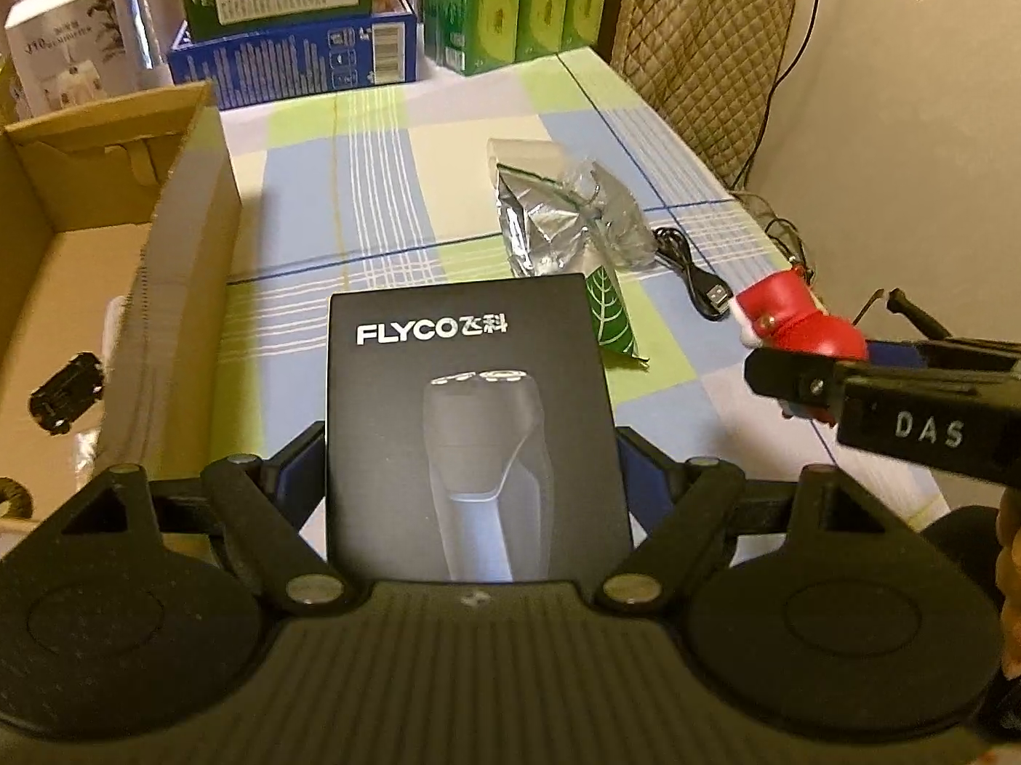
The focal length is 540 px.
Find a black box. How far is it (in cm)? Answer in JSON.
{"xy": [474, 450], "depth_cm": 13.4}
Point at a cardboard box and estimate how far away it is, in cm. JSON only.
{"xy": [276, 63], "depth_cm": 52.5}
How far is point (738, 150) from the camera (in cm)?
97.7
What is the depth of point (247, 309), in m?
0.377
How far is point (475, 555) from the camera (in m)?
0.122
